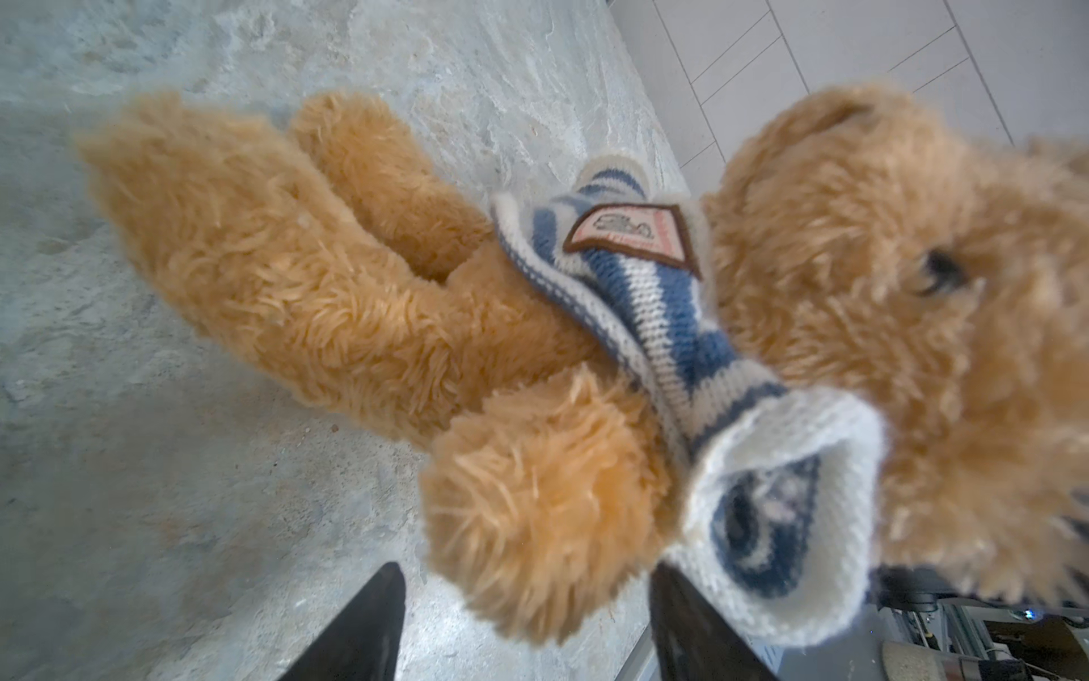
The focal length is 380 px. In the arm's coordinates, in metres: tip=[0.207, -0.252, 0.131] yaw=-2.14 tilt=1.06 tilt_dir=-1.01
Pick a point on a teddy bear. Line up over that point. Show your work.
Teddy bear: at (329, 282)
Going straight down, the gripper lands at: (367, 571)
Offset right in the picture ≈ -0.054 m
Offset up in the picture ≈ 0.075 m
Picture right, in the arm's axes = (cos(yaw), sin(yaw)) = (cos(-2.14), sin(-2.14)) = (-0.539, -0.842)
Picture up, in the arm's axes = (-sin(yaw), cos(yaw)) = (0.842, -0.539)
Move = offset right × picture right + offset up × picture up = -0.054 × (-0.539, -0.842) + 0.075 × (0.842, -0.539) = (0.092, 0.005) m
Target = tip + move = (0.207, -0.252) + (0.092, 0.005) = (0.299, -0.247) m
Distance to move = √(0.092² + 0.005²) = 0.092 m
Already lined up (within 0.02 m)? 0.092 ≥ 0.02, so no
